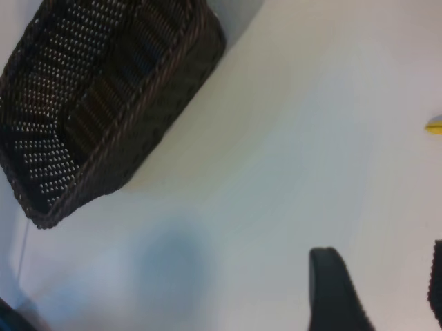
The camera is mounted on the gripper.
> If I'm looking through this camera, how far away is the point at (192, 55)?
The point at (192, 55) sits about 328 mm away.
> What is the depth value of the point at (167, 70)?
Maybe 319 mm.
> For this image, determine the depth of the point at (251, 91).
I'd say 378 mm.
